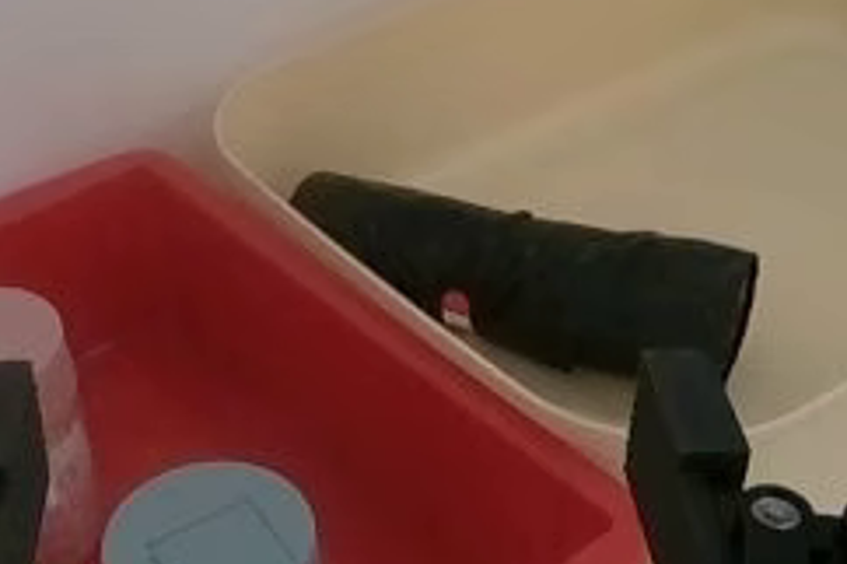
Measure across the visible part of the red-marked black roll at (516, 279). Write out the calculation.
Physical size ≈ 4.5 cm
Opposite edges: (505, 343), (528, 215)
Apparent size = √((528 - 505)² + (343 - 215)²) = 130 px
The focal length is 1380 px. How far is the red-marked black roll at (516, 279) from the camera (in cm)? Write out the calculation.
Depth = focal length · physical size / apparent size = 1380 · 4.5 / 130 = 47.8 cm
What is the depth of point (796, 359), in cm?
48.6
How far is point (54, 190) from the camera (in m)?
0.48
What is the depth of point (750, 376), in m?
0.48
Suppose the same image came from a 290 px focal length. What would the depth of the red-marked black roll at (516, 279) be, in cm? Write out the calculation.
Depth = focal length · physical size / apparent size = 290 · 4.5 / 130 = 10.0 cm
